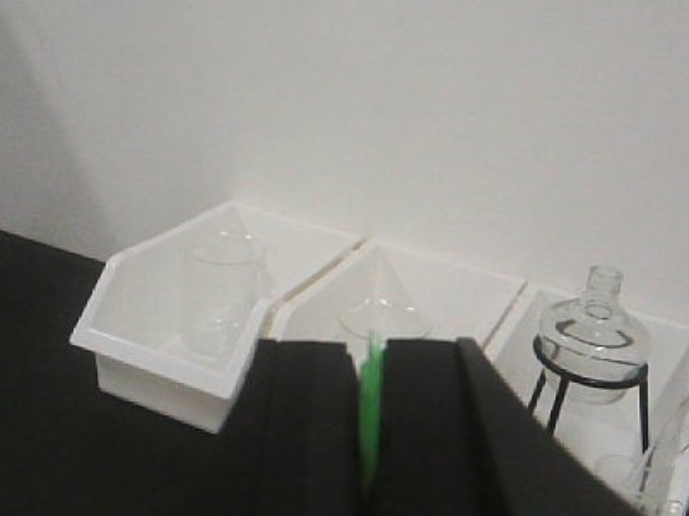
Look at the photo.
**Question:** How much distance separates the camera from the surface at x=298, y=258?
**Answer:** I'd estimate 0.834 metres.

**Question:** Check whether the distance from the camera to the surface at x=96, y=192 exceeds 2.3 metres.
**Answer:** No.

**Question:** If you measured straight from the surface at x=279, y=122 to the surface at x=441, y=4 with a ruler, what would you get?
**Answer:** The distance is about 0.204 metres.

**Question:** Which is farther out, the surface at x=279, y=122 or the surface at x=67, y=506?
**Answer:** I'd go with the surface at x=279, y=122.

